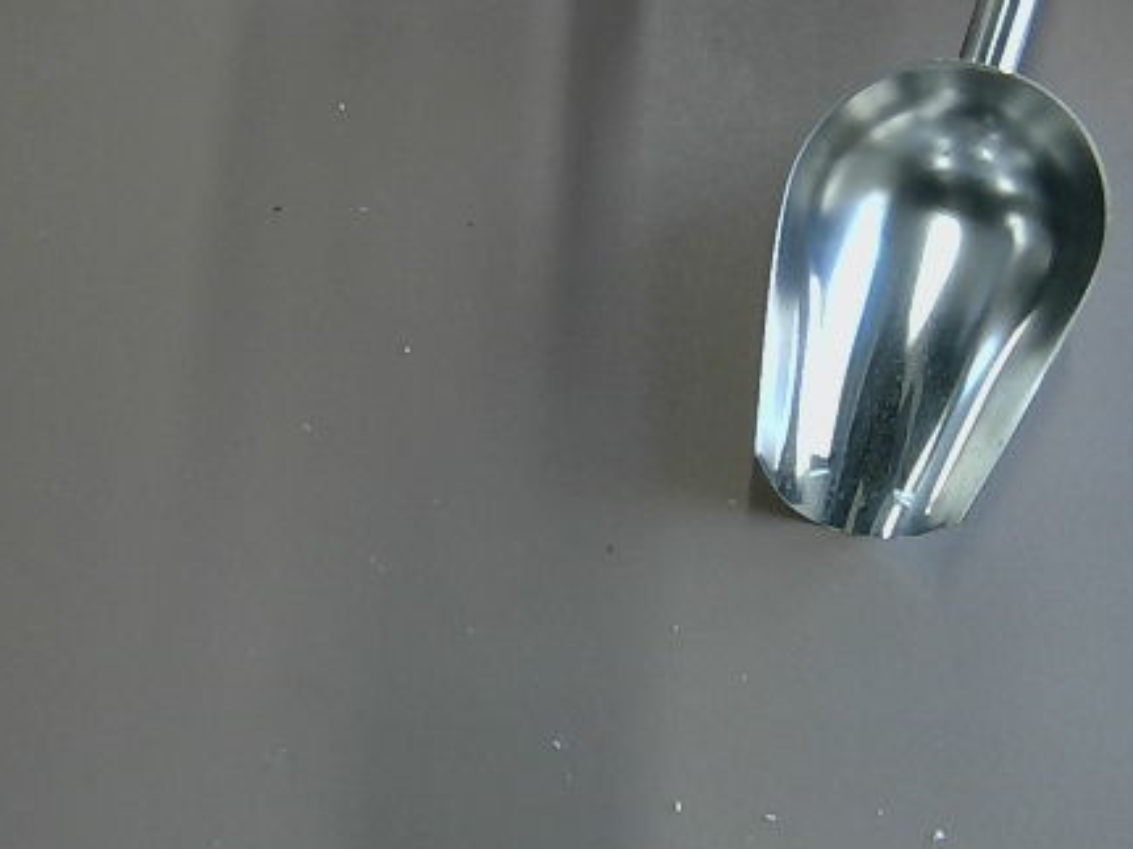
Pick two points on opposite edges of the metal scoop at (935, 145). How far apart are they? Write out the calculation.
Real size ≈ 8.6 cm
Endpoints: (844, 102), (1103, 226)
Size in the image = √((1103 − 844)² + (226 − 102)²) = 287 px
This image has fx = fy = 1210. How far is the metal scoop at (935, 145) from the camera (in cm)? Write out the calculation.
Depth = focal length × real size ÷ size in the image = 1210 × 8.6 ÷ 287 = 36.3 cm
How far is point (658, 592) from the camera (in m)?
0.395
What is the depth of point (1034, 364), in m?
0.371
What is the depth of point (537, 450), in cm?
40.6
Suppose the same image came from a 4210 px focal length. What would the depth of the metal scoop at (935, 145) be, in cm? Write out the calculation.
Depth = focal length × real size ÷ size in the image = 4210 × 8.6 ÷ 287 = 126.2 cm
